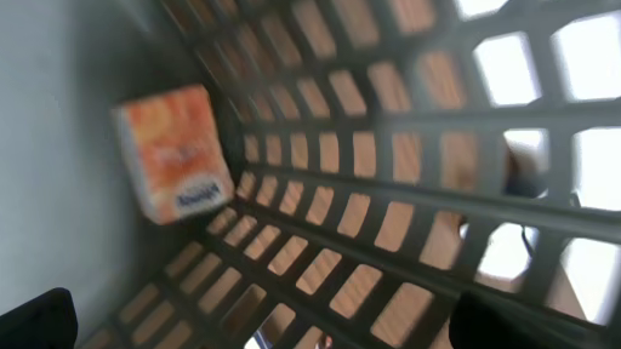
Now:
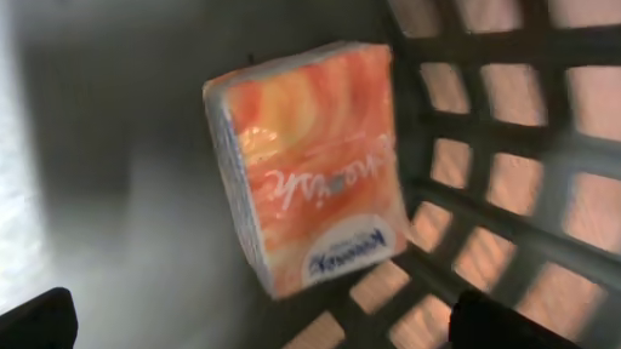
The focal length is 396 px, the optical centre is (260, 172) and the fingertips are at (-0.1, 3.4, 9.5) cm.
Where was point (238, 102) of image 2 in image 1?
[130, 113]
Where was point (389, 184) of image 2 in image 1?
[216, 156]
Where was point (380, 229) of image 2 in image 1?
[215, 183]
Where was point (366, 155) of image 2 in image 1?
[200, 140]
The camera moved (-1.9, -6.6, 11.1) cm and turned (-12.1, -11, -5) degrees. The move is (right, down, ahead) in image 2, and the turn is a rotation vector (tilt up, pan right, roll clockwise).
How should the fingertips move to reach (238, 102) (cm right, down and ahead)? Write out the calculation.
In image 1: (130, 113)
Lens distortion: small
Without the rotation = (130, 113) rotated by (12.1, 11, 5) degrees = (215, 20)
Shift in y = 20 - 102 = -82 px
Pixels from centre = 20 - 172 = -152 px
Depth = (focal length × move down - pixels from centre × move ahead) / shift = (396 × (-6.6) - (-152) × 11.1) / (-82) = (-2613.6 - (-1687.2)) / (-82) = -926.4 / (-82) = 11.3 cm
Right of the camera = (x - centre x) × depth / focal length = (238 - 260) × 11.3 / 396 = -0.6 cm
Down from the camera = (y - centre y) × depth / focal length = (102 - 172) × 11.3 / 396 = -2.0 cm
From the fingertips = (right, down, depth) - fingertips = (-0.6, -2.0, 11.3) - (-0.1, 3.4, 9.5) = (-0.5, -5.4, 1.8) cm
If I closed now, would that point be between the fingertips? no
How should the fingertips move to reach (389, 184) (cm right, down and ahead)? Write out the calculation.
In image 1: (216, 156)
Lens distortion: small
Without the rotation = (216, 156) rotated by (12.1, 11, 5) degrees = (298, 70)
Shift in y = 70 - 184 = -114 px
Pixels from centre = 70 - 172 = -102 px
Depth = (focal length × move down - pixels from centre × move ahead) / shift = (396 × (-6.6) - (-102) × 11.1) / (-114) = (-2613.6 - (-1132.2)) / (-114) = -1481.4 / (-114) = 13.0 cm
Right of the camera = (x - centre x) × depth / focal length = (389 - 260) × 13.0 / 396 = 4.2 cm
Down from the camera = (y - centre y) × depth / focal length = (184 - 172) × 13.0 / 396 = 0.4 cm
From the fingertips = (right, down, depth) - fingertips = (4.2, 0.4, 13.0) - (-0.1, 3.4, 9.5) = (4.3, -3.0, 3.5) cm
If I closed now, would that point be between the fingertips? no
